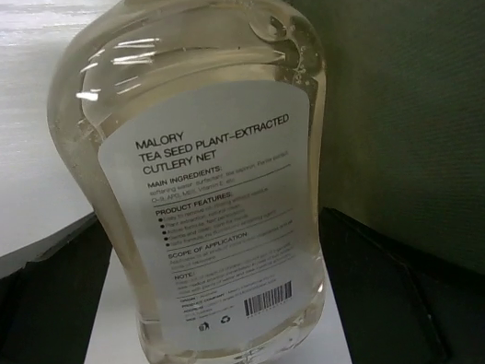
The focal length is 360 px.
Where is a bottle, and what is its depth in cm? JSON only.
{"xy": [185, 103], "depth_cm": 10.0}
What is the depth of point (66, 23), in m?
0.126
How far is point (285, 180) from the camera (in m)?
0.121
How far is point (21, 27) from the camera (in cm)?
12.3
